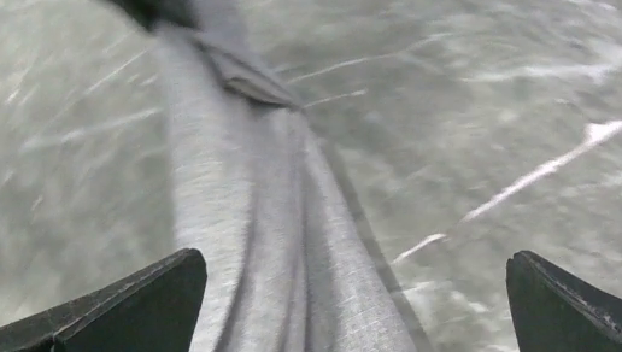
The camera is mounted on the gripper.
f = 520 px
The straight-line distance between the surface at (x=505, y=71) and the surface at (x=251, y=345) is 201 mm.
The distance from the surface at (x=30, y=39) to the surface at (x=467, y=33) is 317 mm.
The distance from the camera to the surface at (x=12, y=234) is 339 mm.
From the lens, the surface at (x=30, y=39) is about 415 mm away.
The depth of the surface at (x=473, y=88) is 292 mm.
